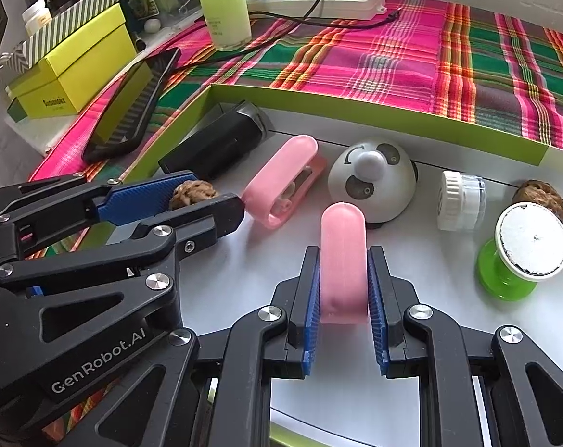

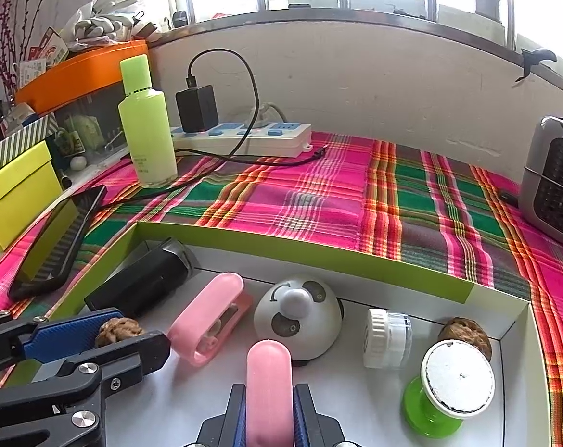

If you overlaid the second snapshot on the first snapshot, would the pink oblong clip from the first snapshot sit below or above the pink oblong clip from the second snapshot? above
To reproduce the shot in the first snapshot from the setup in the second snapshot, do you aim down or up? down
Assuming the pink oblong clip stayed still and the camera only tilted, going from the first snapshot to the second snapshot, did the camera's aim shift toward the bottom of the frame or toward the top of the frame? toward the top of the frame
